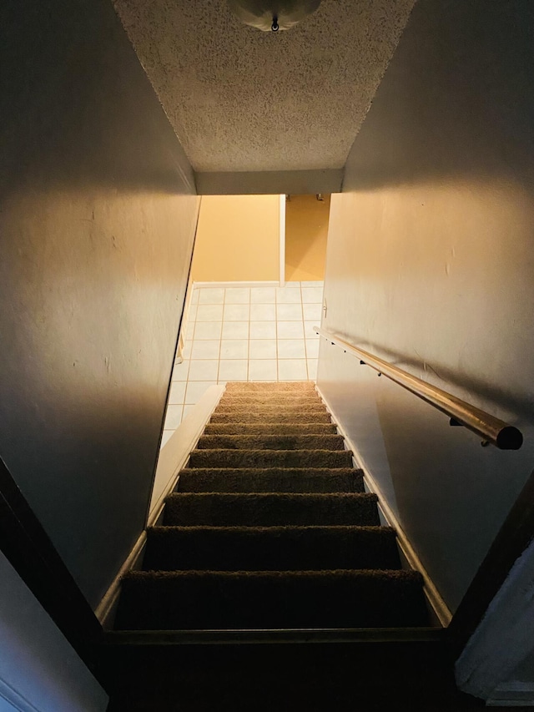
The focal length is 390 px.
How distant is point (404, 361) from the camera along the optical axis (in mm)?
1370

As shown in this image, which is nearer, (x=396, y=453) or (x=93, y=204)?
(x=93, y=204)

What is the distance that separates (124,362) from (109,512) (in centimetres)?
47

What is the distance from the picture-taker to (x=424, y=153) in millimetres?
1134

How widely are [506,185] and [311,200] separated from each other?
19.7 feet

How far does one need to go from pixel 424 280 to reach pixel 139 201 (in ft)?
3.37

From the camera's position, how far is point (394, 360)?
1480 mm

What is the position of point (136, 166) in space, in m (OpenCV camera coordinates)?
(-0.46, -0.67, 1.39)

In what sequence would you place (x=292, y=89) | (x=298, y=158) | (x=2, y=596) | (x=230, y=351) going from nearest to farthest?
1. (x=2, y=596)
2. (x=292, y=89)
3. (x=298, y=158)
4. (x=230, y=351)

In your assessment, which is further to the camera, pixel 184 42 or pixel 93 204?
pixel 184 42

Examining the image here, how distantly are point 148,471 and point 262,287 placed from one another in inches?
189

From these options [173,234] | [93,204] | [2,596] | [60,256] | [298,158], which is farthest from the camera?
[298,158]

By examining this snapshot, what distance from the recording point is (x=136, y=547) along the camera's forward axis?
1420 mm

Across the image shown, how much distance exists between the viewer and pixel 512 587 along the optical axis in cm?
81

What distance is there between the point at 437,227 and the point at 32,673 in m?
1.36

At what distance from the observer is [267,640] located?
112 cm

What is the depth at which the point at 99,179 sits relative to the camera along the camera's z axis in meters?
1.06

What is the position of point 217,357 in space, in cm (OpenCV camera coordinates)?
(-66, 2, 520)

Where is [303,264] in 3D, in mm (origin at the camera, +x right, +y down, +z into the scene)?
(579, -1465, 6242)

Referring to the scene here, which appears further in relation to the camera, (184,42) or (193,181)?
(193,181)

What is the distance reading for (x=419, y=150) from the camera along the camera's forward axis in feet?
3.85

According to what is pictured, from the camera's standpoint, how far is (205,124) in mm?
1996

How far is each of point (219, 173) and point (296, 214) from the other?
3909 mm
